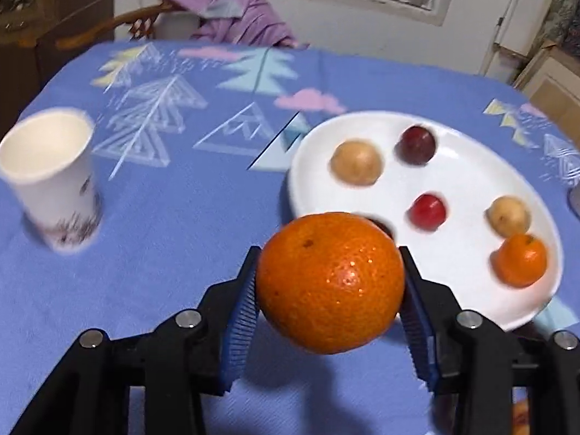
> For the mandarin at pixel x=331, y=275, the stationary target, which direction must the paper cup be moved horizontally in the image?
right
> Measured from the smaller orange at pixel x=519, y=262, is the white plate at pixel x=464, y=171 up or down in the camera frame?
up
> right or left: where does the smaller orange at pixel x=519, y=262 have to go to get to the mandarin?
left
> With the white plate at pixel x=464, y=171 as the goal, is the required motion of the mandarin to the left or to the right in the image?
right
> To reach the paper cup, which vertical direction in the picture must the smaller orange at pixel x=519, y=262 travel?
up
